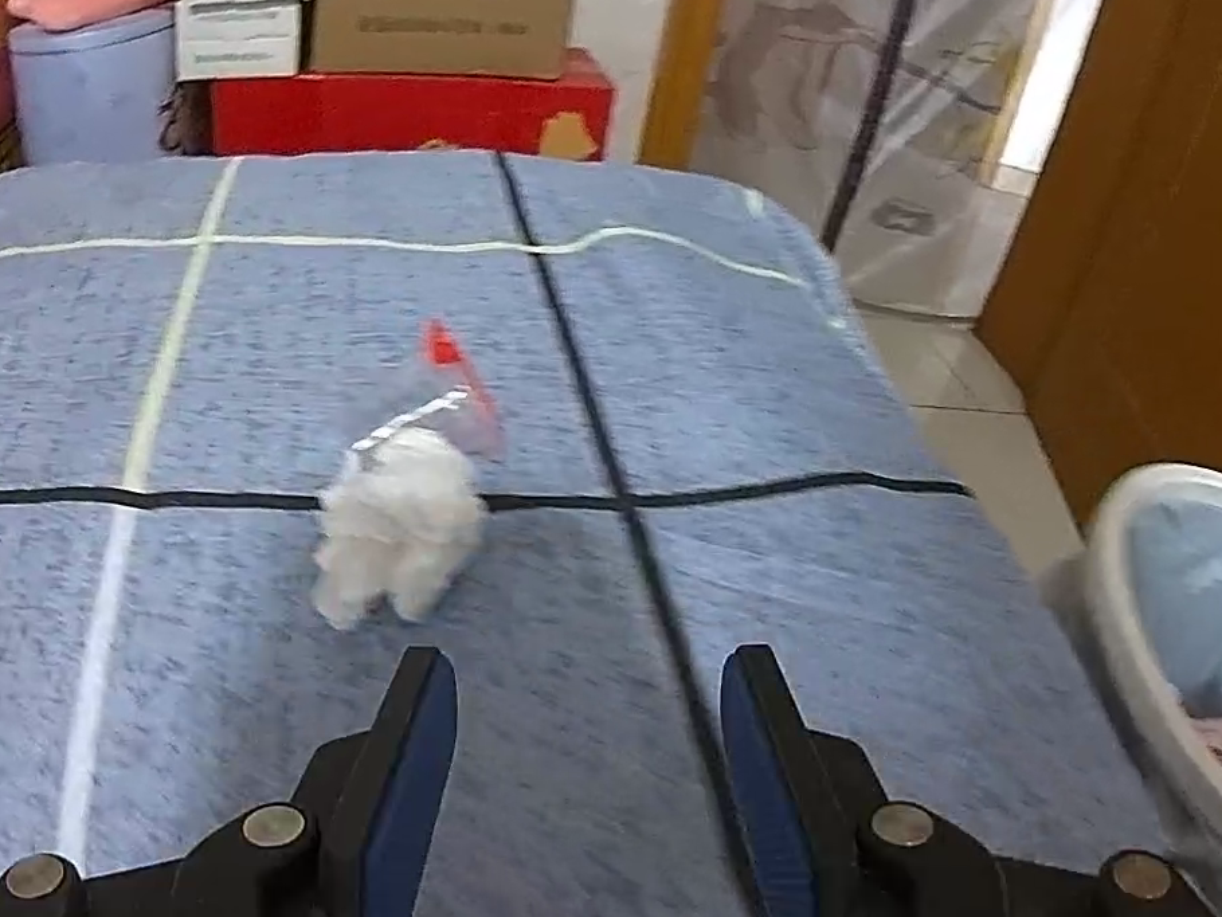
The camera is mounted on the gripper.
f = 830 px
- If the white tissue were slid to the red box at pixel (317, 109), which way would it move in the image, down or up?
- up
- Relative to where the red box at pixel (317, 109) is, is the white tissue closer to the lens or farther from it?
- closer
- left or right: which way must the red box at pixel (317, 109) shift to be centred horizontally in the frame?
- right
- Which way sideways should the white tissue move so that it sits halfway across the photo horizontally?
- right
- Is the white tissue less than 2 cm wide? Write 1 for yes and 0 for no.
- 0
